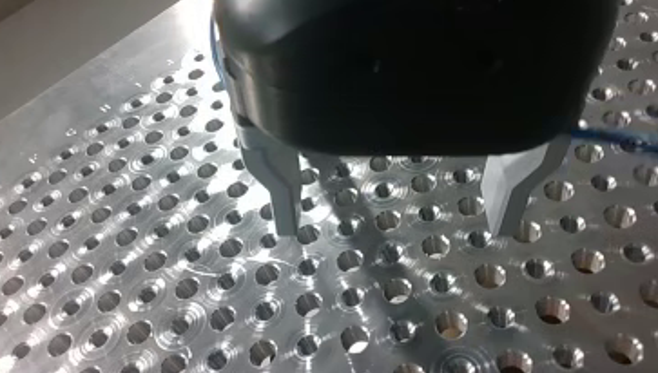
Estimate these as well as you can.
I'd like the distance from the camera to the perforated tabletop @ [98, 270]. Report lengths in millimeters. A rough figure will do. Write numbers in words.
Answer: Two hundred five millimetres
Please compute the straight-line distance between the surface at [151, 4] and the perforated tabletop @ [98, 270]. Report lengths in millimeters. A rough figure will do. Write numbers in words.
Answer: One thousand nine hundred fifty-two millimetres
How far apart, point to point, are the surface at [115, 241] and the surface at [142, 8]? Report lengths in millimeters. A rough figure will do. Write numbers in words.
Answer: One thousand nine hundred thirty-eight millimetres
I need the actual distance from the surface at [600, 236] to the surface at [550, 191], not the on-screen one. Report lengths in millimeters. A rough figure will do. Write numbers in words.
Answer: Twenty-three millimetres
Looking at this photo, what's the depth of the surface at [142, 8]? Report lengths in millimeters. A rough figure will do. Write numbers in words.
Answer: One thousand nine hundred fifty-seven millimetres
